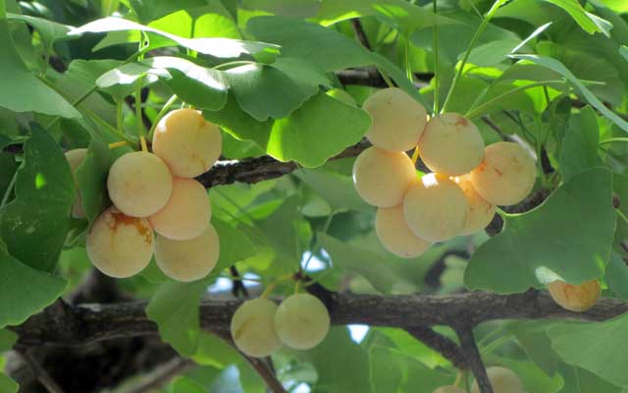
range to the pale yellow fruit at (186, 142) = 51.3 centimetres
range to the spot at pixel (81, 179) = 49.7 centimetres
range to the spot at pixel (3, 42) = 49.2 centimetres
range to the spot at pixel (595, 74) = 59.9 centimetres
